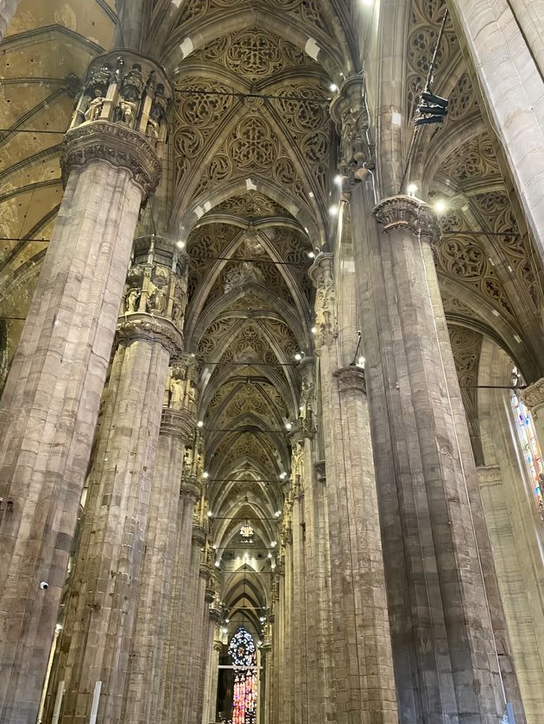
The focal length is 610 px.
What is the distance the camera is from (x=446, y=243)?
17458mm

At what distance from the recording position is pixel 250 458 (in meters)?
34.5

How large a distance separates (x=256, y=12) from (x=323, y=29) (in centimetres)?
202

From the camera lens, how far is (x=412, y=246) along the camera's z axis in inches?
412

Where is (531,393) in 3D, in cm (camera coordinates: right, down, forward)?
(654, 78, 1543)

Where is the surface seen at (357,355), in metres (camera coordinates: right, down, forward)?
(2.07, -0.15, 14.75)

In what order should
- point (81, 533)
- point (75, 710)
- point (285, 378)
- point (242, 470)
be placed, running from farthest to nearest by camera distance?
1. point (242, 470)
2. point (285, 378)
3. point (81, 533)
4. point (75, 710)

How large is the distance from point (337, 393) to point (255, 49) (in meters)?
9.66

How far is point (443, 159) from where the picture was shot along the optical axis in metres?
12.5

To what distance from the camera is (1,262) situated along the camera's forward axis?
18047 millimetres

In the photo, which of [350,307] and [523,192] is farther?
[350,307]

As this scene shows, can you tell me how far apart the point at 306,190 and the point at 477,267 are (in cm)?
552

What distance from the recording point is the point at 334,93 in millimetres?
14830

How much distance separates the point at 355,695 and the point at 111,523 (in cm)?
540

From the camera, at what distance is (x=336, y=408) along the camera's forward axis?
1455cm

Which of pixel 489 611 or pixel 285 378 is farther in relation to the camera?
pixel 285 378

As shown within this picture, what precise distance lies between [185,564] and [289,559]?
19.9 ft

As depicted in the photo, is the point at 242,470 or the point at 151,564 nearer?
the point at 151,564

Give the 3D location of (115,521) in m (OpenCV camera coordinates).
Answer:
(-2.88, 2.94, 11.24)

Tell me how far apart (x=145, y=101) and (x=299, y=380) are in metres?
15.0

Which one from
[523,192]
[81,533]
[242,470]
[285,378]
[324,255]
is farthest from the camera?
[242,470]

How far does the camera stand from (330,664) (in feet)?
48.5

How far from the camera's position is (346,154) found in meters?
12.3
